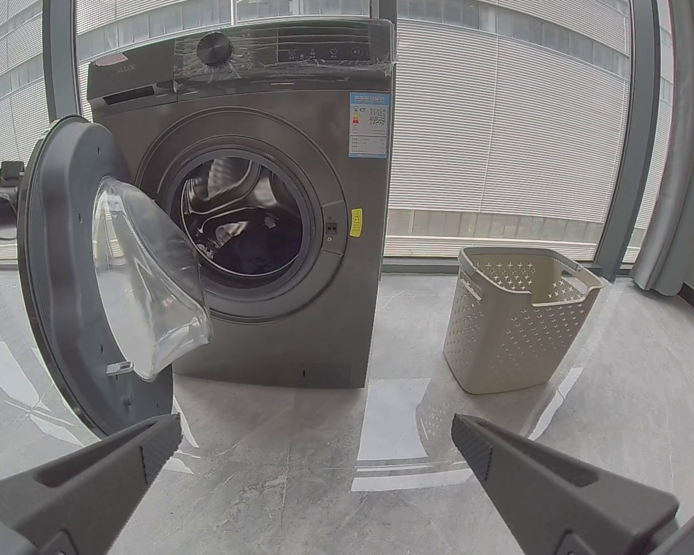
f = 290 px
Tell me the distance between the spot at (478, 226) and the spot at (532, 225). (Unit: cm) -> 32.6 cm
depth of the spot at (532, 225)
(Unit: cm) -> 141.4 cm
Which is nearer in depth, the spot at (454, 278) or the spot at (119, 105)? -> the spot at (119, 105)
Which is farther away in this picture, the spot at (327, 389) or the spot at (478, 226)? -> the spot at (478, 226)
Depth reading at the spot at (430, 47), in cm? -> 95.1 cm
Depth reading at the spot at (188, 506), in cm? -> 45.2 cm
